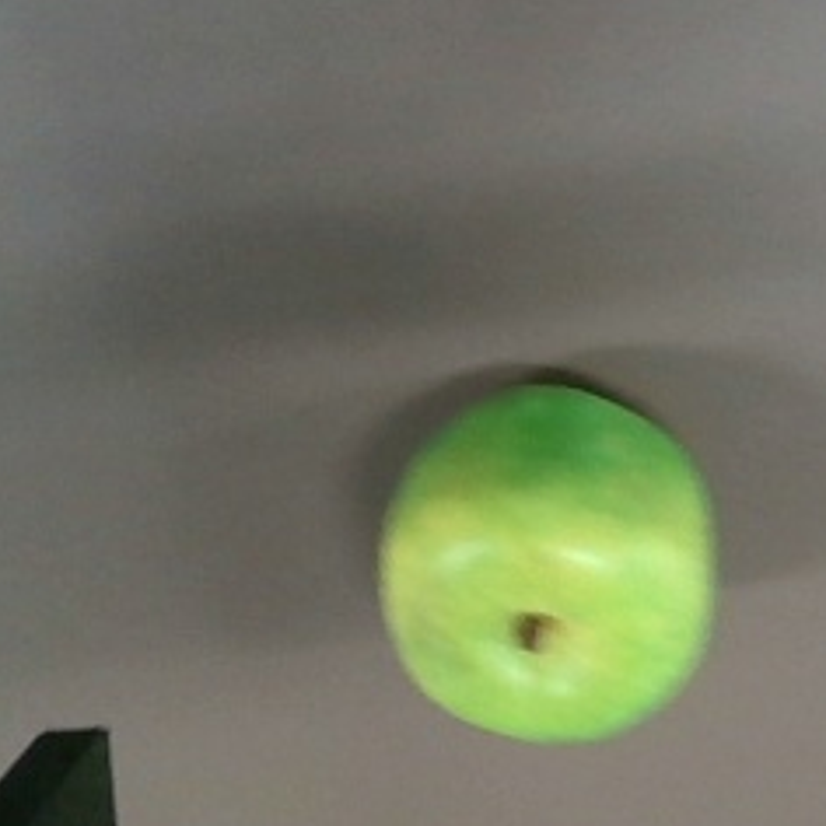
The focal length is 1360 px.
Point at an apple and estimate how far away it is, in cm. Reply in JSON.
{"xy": [544, 554], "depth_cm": 29.9}
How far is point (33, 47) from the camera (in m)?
0.321
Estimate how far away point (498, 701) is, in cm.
31.6
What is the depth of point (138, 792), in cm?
42.2
